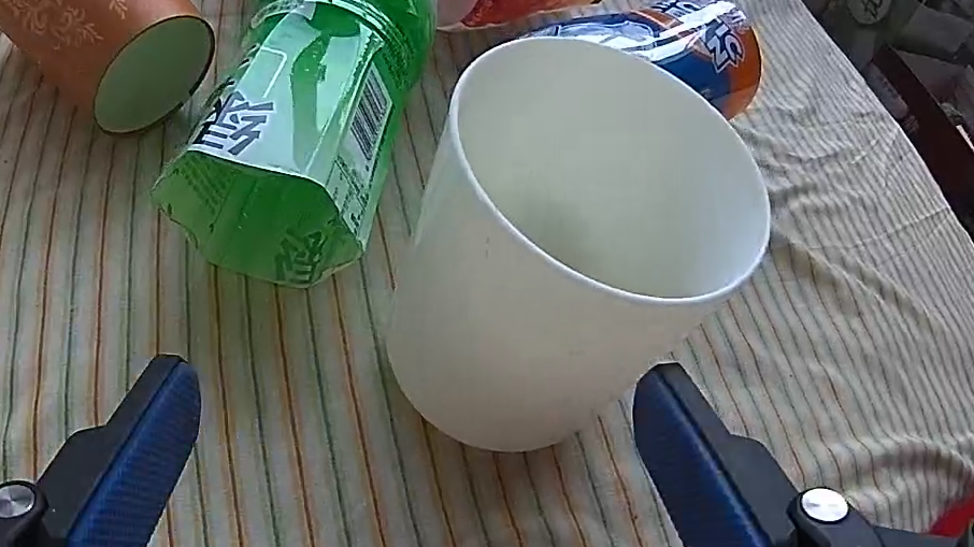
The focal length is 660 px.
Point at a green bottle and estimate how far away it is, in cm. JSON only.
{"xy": [273, 186], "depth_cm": 16.4}
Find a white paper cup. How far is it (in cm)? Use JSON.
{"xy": [596, 210], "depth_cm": 18.6}
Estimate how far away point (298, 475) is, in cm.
16.6
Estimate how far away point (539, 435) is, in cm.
16.6
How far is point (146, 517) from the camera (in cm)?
8.3
